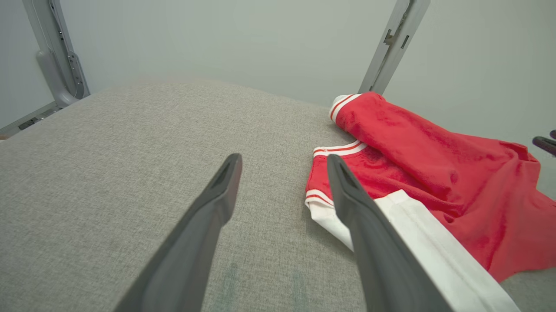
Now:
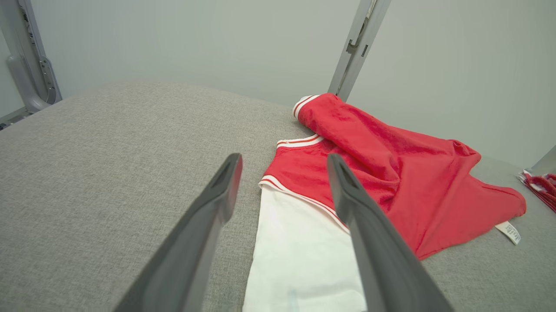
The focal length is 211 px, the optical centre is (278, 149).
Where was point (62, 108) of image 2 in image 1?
[81, 108]
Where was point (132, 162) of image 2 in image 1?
[150, 176]
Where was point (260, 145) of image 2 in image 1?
[294, 155]
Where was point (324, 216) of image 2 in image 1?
hidden
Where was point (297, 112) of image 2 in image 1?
[335, 113]
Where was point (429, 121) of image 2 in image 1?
[475, 122]
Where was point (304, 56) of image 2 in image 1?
[336, 48]
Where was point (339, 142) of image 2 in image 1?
[387, 151]
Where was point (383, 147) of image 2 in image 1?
[442, 162]
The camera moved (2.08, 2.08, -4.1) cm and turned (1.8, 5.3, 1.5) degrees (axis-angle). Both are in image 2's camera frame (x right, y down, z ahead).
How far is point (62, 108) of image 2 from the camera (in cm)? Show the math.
Match in image 1: (81, 108)
Lens distortion: too large to triangulate
Depth ≈ 29.3 cm
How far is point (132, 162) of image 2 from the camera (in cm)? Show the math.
Match in image 1: (150, 176)
Lens distortion: small
Without the rotation = (150, 176) rotated by (-1.8, -5.3, -1.5) degrees = (122, 189)
Shift in y = 189 - 162 = 27 px
Pixels from centre = 189 - 149 = 40 px
Depth = (focal length * move down - pixels from centre * move ahead) / shift = (211 * 2.08 - 40 * (-4.1)) / 27 = (438.88 - (-164)) / 27 = 602.88 / 27 = 22.3 cm
